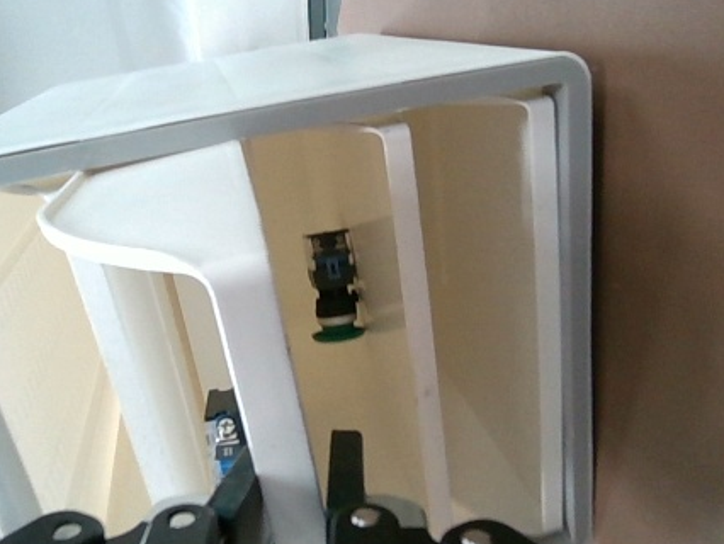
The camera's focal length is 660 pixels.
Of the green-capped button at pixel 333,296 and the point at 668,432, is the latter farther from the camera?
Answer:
no
